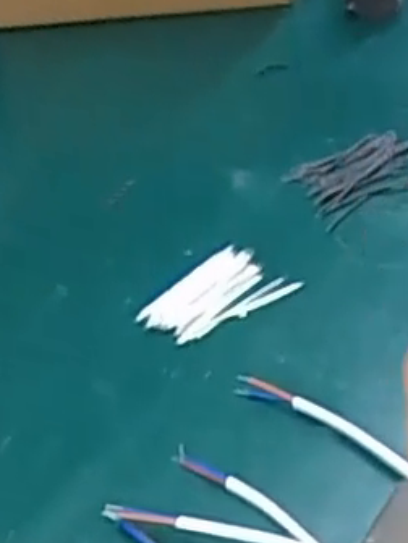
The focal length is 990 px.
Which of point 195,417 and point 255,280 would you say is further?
point 255,280

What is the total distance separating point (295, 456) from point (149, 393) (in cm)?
7.1

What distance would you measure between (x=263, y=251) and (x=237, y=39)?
253 mm

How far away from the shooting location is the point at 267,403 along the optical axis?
396 mm

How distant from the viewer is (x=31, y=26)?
0.704m

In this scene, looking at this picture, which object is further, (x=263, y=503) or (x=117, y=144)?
(x=117, y=144)

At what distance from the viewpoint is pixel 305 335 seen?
42.4 centimetres

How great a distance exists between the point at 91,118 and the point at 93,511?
15.37 inches

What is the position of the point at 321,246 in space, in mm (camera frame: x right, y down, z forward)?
(56, -12, 467)

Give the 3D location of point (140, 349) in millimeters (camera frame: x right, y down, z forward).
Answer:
(-28, 34, 431)

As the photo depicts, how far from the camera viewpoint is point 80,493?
0.370 m

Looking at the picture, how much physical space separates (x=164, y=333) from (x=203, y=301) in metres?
0.026

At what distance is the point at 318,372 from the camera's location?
40.4cm

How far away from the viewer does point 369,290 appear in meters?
0.440

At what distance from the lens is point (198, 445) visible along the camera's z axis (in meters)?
0.383

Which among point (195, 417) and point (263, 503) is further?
point (195, 417)

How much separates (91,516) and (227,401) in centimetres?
7.5

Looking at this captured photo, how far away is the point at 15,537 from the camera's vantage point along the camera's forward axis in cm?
35.8

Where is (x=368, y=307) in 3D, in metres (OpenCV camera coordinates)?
(0.072, 0.016, 0.432)

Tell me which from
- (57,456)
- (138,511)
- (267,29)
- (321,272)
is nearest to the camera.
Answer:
(138,511)

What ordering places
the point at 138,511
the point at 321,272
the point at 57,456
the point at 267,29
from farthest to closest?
1. the point at 267,29
2. the point at 321,272
3. the point at 57,456
4. the point at 138,511

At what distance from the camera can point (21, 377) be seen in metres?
0.432

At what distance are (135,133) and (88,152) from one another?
3.5 centimetres
